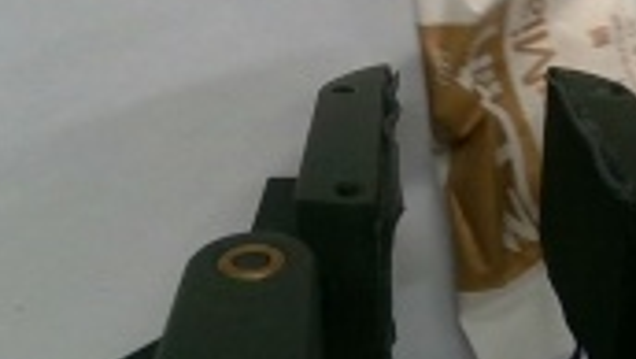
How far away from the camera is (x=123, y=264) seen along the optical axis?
11.0cm

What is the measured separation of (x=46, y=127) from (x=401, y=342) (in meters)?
0.06

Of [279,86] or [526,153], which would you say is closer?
[526,153]

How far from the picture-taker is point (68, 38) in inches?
4.49

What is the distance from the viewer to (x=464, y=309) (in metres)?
0.10

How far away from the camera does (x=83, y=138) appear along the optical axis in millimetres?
112

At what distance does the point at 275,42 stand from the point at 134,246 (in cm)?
3.4

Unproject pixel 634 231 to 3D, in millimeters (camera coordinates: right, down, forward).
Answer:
(27, 4, 67)

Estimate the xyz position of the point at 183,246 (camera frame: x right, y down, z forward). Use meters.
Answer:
(-0.018, 0.009, 0.111)

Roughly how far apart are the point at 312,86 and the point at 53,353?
0.05m

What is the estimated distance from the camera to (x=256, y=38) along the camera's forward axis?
0.12 m

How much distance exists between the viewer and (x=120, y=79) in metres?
0.11

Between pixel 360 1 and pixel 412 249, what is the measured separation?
0.04 metres

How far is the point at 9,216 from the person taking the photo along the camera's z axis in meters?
0.11

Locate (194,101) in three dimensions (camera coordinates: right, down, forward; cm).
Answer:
(-1.7, -1.1, 11.4)

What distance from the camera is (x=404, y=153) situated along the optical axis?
10.1 cm

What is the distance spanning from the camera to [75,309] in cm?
10.9

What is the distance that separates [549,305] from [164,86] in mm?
59
